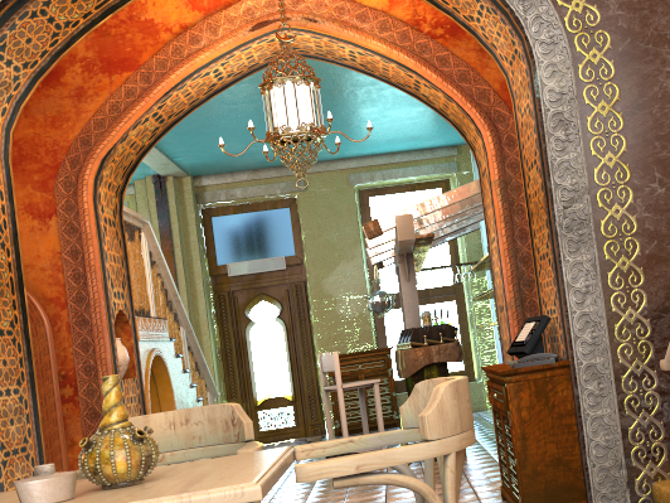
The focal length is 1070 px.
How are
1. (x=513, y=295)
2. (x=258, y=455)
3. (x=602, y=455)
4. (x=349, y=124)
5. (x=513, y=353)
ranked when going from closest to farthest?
(x=258, y=455)
(x=602, y=455)
(x=513, y=353)
(x=513, y=295)
(x=349, y=124)

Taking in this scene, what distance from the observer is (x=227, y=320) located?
1808 centimetres

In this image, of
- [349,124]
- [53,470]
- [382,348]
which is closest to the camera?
[53,470]

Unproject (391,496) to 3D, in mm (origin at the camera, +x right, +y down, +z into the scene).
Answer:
(529, 2129, 9372)

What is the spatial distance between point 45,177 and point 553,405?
5.49 meters

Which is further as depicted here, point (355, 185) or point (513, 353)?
point (355, 185)

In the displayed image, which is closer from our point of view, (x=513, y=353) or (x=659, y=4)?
(x=659, y=4)

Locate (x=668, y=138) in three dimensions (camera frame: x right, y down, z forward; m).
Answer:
(2.17, -0.76, 6.84)

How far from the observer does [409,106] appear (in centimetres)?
1459

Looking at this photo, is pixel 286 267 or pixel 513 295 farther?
pixel 286 267

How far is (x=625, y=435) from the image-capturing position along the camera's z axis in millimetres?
6687

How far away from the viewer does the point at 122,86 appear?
406 inches

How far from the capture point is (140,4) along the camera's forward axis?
403 inches

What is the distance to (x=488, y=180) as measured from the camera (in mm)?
10404

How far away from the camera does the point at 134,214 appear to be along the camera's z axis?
11.9 meters

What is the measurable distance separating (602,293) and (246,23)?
4.91 metres

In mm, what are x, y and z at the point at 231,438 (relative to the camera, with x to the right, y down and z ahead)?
(-392, 759, 4506)

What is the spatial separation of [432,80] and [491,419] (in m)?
6.97

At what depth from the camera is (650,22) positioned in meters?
6.91

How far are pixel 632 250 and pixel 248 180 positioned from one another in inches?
465

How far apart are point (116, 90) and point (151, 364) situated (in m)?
3.34

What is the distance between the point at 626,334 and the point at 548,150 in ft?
4.27

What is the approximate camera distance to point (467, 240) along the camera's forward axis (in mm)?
17832
